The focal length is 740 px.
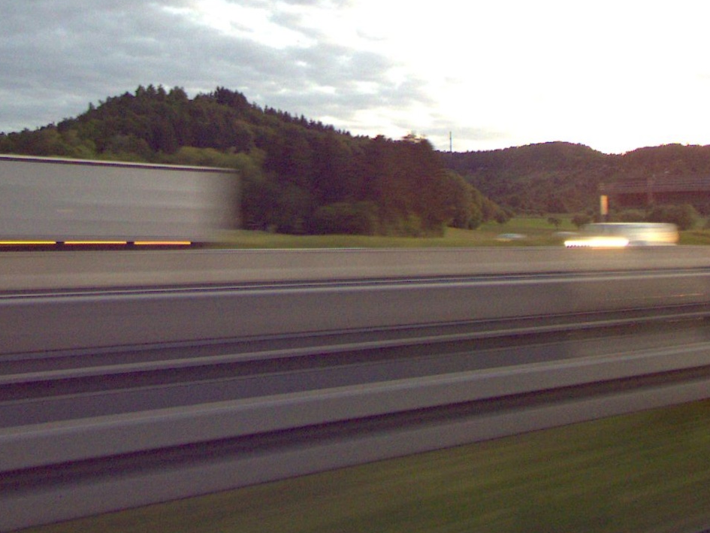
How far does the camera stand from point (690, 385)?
189 inches

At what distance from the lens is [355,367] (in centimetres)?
656

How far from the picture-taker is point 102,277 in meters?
17.9

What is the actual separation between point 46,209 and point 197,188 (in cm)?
605

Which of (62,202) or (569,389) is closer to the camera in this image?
(569,389)

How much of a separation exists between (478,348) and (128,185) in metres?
22.0

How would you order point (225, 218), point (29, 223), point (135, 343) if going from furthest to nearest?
point (225, 218) → point (29, 223) → point (135, 343)

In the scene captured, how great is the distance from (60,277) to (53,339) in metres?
15.9

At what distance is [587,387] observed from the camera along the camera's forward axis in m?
4.57

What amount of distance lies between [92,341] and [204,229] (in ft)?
88.0

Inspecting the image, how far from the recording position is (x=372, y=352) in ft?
22.8

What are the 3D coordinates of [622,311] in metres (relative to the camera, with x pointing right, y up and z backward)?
(1.58, -0.25, -4.72)

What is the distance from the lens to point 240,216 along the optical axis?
98.2ft

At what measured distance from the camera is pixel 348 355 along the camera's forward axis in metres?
6.40

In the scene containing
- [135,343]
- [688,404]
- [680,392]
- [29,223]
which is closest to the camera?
[135,343]

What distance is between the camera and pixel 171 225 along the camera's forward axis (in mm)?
28071

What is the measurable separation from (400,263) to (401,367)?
14763mm

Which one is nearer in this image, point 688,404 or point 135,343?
point 135,343

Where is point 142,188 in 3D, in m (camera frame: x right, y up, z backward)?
(-8.10, 2.83, -27.27)

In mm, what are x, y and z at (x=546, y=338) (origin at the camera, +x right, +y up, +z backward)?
(1997, -723, -8305)

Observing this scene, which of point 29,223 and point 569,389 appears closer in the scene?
point 569,389

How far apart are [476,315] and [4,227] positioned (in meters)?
23.9

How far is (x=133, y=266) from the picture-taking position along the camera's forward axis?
60.9 ft
